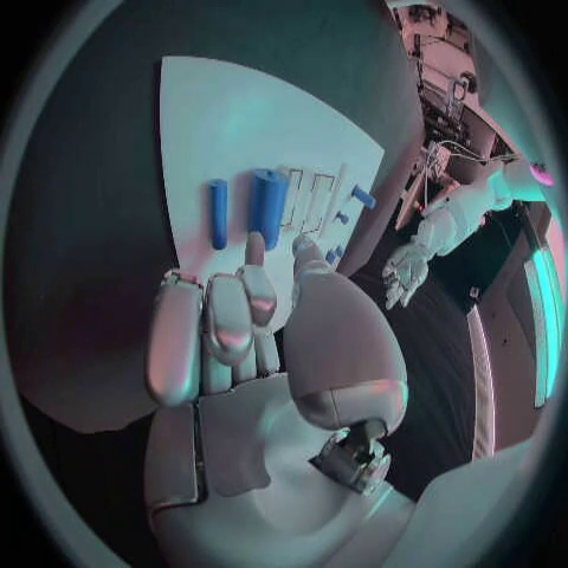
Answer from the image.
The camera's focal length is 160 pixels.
Let me check the distance from point (327, 109) to point (419, 302). (in inches) -> 71.5 in
What's the length of the vector from point (146, 301) to point (362, 176), in inches? -> 14.6 in
Give the depth of point (200, 195) relative to the camera. (in inches) -> 4.5 in
farther from camera: point (362, 176) than point (225, 176)? -> Yes
Along the camera's optical axis, how much farther is point (419, 302) than point (352, 160), in inches? -> 42.0 in
Tell me the distance from the viewpoint to point (146, 301). (in inches) -> 5.0 in
I'd like the distance from the camera to point (327, 109). (in inches) -> 5.4 in
